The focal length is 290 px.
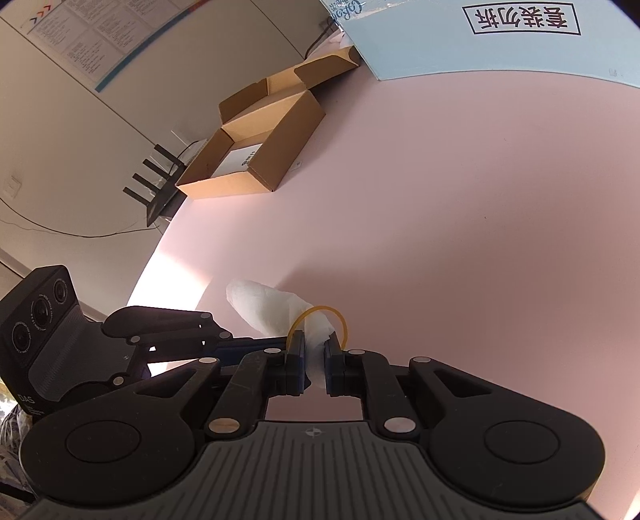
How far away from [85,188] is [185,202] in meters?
1.016

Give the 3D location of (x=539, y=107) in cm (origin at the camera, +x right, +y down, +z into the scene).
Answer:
(21.2, -14.8, 18.6)

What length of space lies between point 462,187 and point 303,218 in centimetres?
16.1

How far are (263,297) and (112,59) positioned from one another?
1.682 m

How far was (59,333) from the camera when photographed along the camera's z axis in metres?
0.140

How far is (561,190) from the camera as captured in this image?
0.489 feet

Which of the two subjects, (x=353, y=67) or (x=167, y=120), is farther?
(x=167, y=120)

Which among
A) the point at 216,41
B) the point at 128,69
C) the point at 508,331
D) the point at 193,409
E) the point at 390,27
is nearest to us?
the point at 193,409

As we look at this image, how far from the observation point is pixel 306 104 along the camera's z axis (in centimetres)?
38.1

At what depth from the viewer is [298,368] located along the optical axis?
0.101 metres

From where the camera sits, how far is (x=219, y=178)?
0.396 m

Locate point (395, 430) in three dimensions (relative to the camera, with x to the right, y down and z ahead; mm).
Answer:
(17, 33, 52)

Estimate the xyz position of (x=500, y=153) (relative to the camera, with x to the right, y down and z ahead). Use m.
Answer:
(0.155, -0.094, 0.196)

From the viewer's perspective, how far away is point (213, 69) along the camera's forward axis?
1383 millimetres

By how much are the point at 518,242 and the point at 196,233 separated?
17.37 inches

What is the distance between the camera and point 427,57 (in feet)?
0.940

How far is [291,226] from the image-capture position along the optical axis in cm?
31.2

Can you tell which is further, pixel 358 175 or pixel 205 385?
pixel 358 175

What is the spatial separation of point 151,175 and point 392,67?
1.277 m

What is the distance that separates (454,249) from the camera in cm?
18.8

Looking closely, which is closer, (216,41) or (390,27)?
(390,27)

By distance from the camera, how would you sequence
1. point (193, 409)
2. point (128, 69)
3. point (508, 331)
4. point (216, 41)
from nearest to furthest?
1. point (193, 409)
2. point (508, 331)
3. point (128, 69)
4. point (216, 41)

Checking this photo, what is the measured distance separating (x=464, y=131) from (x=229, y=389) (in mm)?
277
